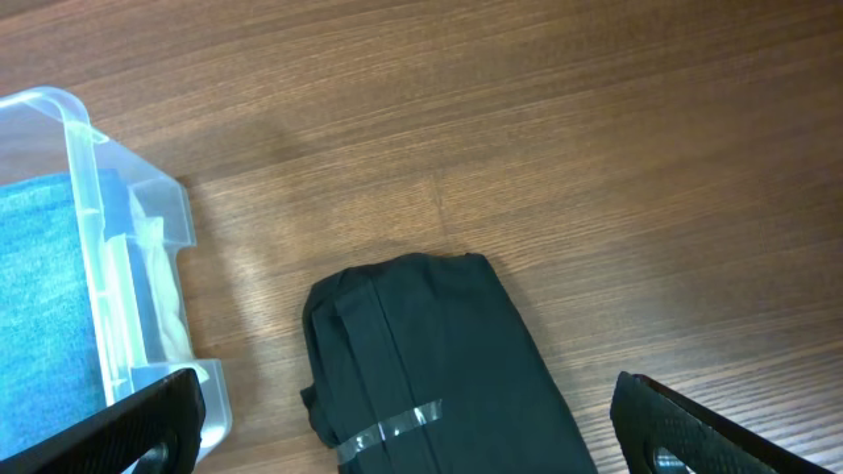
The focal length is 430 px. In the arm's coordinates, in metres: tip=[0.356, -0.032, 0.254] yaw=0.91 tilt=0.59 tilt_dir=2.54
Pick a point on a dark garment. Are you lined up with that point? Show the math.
Dark garment: pixel (416, 335)
Spot straight below the gripper: (429, 330)
Error right in the picture ≈ -0.010 m
Error up in the picture ≈ -0.003 m
Picture right, in the arm's axes = (cos(yaw), sin(yaw)) = (cos(0.91), sin(0.91)) = (0.614, 0.790)
Picture up, in the arm's axes = (-sin(yaw), cos(yaw)) = (-0.790, 0.614)
Move = error right * picture right + error up * picture up = -0.010 * (0.614, 0.790) + (-0.003) * (-0.790, 0.614) = (-0.004, -0.010) m
Target = tip + move = (0.356, -0.032) + (-0.004, -0.010) = (0.352, -0.042) m
Length of the move = sqrt((-0.004)^2 + (-0.010)^2) = 0.011 m
Lined up (within 0.02 m)? 0.011 < 0.02, so yes
